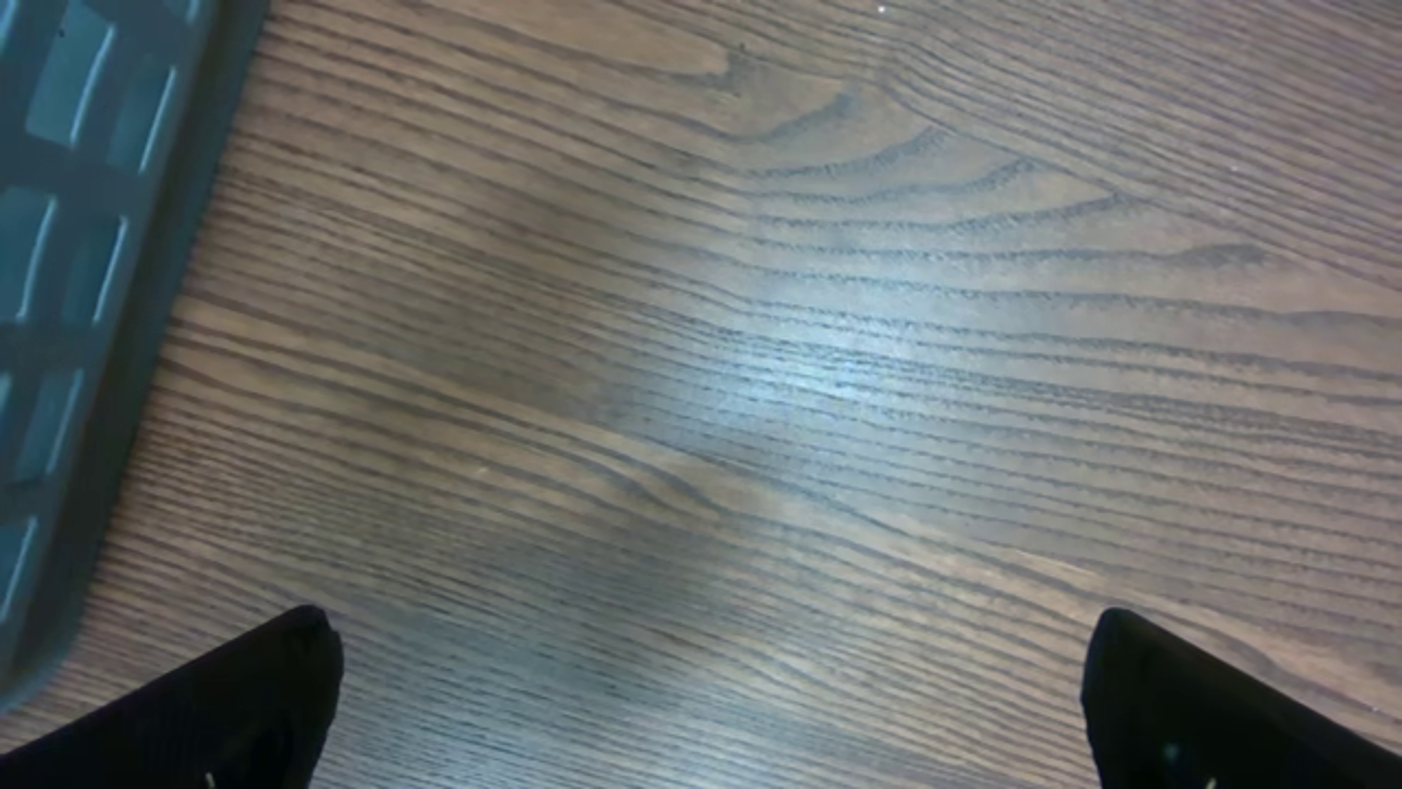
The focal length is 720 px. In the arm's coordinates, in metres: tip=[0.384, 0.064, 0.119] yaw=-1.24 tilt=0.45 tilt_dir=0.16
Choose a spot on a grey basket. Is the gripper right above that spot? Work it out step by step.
Grey basket: pixel (88, 264)
Spot straight below the gripper: (668, 498)
Error right in the image ≈ -0.130 m
Error up in the image ≈ 0.062 m
Image right, in the arm's axes = (cos(yaw), sin(yaw)) = (cos(-1.24), sin(-1.24)) = (0.325, -0.946)
Image up, in the arm's axes = (-sin(yaw), cos(yaw)) = (0.946, 0.325)
Move = error right × image right + error up × image up = -0.130 × (0.325, -0.946) + 0.062 × (0.946, 0.325) = (0.016, 0.143) m
Target = tip + move = (0.384, 0.064) + (0.016, 0.143) = (0.400, 0.207) m
Length of the move = √(0.016² + 0.143²) = 0.144 m
Lined up (within 0.02 m)? 0.144 ≥ 0.02, so no
